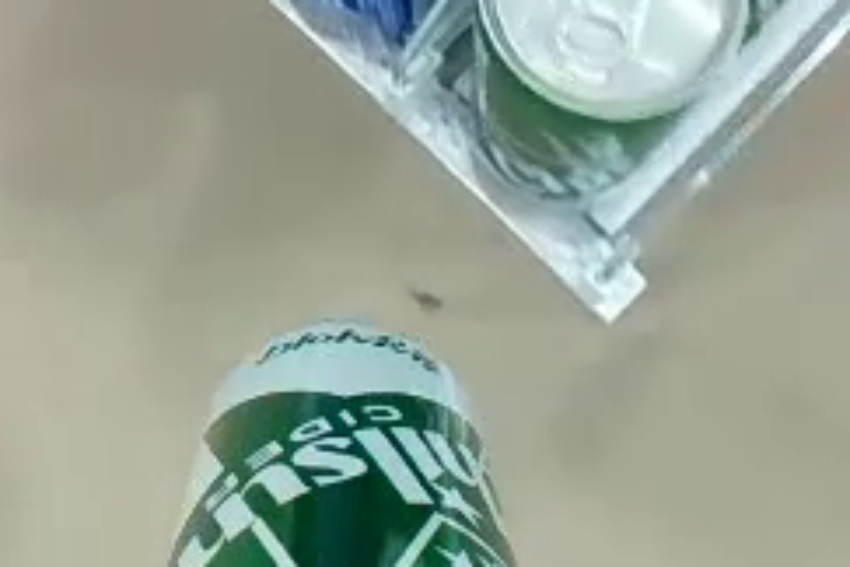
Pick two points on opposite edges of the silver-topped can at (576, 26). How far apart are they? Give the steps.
Actual size ≈ 5.1 cm
Endpoints: (480, 26), (743, 26)
Size in pixels = 743 - 480 = 263 px
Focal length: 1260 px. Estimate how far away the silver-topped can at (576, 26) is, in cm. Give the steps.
Depth = focal length × actual size / size in pixels = 1260 × 5.1 / 263 = 24.4 cm
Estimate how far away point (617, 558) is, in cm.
36.2
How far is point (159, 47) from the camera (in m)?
0.385
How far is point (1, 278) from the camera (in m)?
0.387
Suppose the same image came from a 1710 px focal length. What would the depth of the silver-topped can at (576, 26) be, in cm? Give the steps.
Depth = focal length × actual size / size in pixels = 1710 × 5.1 / 263 = 33.2 cm
